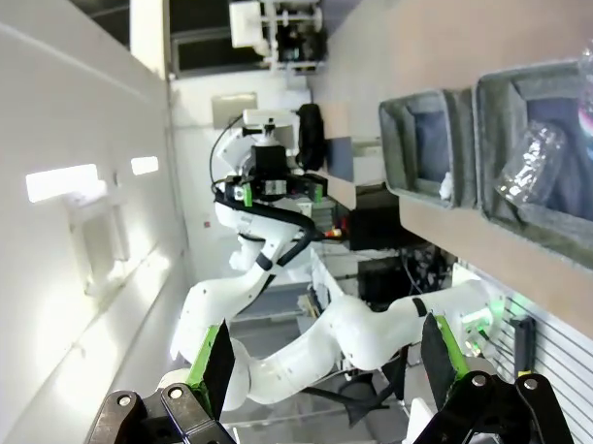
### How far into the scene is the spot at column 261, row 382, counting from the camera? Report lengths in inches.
30 in or so.

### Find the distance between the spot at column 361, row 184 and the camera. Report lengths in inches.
Around 74 in.

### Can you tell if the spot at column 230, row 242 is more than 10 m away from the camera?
No

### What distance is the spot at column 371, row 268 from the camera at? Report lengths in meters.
2.81 m or so.

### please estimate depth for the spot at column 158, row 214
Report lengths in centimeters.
It's 425 cm away.

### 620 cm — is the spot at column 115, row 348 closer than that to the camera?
Yes

